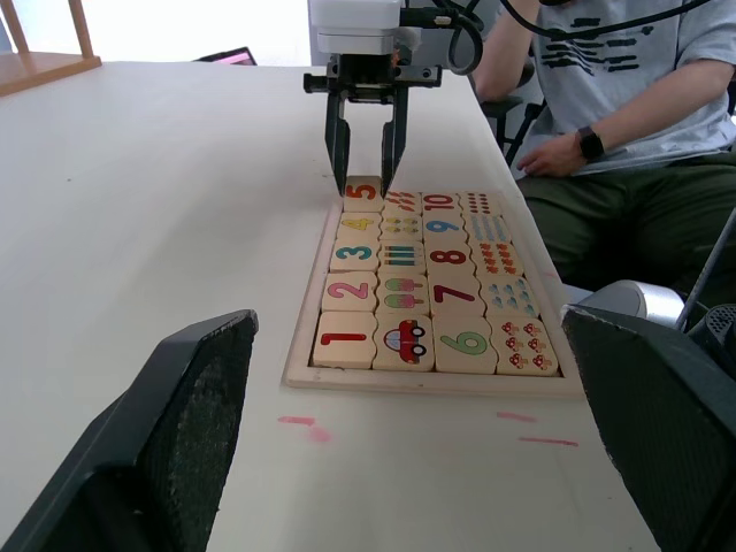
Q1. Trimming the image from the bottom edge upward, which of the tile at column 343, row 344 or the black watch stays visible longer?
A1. the black watch

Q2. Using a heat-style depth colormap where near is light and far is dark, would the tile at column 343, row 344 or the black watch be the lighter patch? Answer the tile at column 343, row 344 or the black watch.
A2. the tile

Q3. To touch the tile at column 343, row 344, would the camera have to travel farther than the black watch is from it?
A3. no

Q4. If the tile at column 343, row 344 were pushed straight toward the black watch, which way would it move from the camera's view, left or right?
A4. right

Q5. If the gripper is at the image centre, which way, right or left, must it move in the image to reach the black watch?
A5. right

